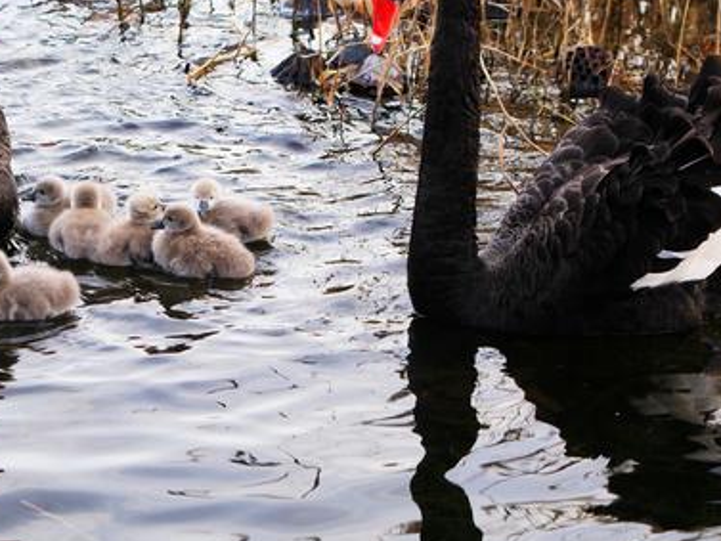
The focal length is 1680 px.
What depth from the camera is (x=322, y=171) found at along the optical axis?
5.99 meters

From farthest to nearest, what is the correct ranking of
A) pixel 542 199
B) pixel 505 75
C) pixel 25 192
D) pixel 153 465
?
pixel 505 75, pixel 25 192, pixel 542 199, pixel 153 465

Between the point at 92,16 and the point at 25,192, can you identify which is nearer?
the point at 25,192

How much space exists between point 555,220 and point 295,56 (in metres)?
2.58

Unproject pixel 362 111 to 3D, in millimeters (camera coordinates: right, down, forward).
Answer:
(8, -629, 6666)

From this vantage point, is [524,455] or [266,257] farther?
[266,257]

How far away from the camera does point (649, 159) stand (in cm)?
450

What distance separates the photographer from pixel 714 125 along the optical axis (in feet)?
15.4

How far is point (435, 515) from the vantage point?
12.1 ft

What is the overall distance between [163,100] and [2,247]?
4.56ft

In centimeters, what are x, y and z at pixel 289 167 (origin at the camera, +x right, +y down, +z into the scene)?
(-25, -37, 603)

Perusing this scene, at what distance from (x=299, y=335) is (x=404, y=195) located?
4.03ft

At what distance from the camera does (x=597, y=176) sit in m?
4.60

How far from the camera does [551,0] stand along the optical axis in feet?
24.3

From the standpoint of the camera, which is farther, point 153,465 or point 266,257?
point 266,257

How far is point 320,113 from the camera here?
6607 mm

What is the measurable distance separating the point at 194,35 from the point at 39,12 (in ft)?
2.82

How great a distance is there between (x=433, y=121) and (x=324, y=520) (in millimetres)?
1412

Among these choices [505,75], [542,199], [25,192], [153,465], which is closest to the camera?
[153,465]

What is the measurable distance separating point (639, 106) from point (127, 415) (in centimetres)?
175

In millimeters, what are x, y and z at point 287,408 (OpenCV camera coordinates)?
(-181, 343, 4203)

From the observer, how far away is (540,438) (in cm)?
410

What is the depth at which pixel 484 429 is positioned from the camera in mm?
4153
